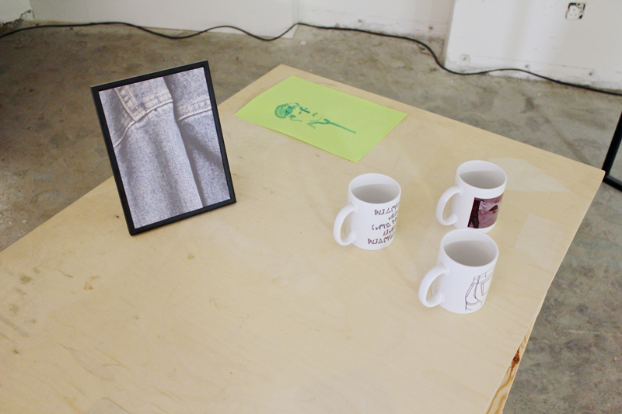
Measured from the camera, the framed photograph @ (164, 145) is 46 inches away.
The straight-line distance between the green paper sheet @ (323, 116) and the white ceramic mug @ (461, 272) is 20 inches.
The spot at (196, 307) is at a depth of 42 inches.
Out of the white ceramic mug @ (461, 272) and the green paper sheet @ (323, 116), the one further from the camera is the green paper sheet.
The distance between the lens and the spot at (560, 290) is 72 inches.
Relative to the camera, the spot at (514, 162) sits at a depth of 52 inches.
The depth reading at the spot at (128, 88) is 44 inches.
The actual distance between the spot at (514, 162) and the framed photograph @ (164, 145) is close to 25 inches.
